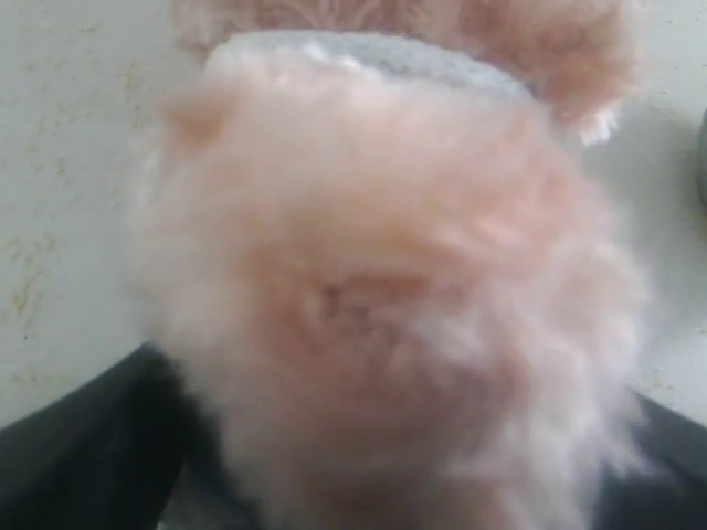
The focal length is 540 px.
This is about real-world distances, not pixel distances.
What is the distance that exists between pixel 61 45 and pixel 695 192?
28.3 cm

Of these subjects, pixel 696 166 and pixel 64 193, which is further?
pixel 696 166

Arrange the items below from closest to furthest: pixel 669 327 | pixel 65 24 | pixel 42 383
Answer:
1. pixel 42 383
2. pixel 65 24
3. pixel 669 327

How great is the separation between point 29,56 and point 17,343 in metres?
0.097

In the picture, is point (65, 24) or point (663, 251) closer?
point (65, 24)

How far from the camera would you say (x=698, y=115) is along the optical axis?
0.934 ft

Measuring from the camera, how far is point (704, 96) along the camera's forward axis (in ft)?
0.951

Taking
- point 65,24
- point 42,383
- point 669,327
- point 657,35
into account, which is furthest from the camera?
point 657,35

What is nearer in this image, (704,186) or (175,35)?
(175,35)

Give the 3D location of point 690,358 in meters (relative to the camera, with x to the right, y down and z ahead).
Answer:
(0.147, 0.051, 0.238)

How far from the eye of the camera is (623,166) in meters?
0.259

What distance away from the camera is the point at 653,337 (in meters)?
0.235

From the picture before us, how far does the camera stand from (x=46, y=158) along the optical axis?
0.178 meters

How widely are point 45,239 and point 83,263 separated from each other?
1.3 cm

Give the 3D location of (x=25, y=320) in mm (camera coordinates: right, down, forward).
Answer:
(-96, 24, 162)

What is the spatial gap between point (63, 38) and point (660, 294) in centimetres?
26.0

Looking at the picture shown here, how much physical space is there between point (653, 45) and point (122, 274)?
28.4 centimetres

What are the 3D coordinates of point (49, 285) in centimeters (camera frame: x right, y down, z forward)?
(-9.2, 1.4, 16.7)

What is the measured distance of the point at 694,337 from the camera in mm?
242

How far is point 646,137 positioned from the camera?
270mm

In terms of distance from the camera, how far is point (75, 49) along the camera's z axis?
7.54 inches

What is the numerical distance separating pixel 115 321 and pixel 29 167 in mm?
57

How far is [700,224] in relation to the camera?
264 millimetres
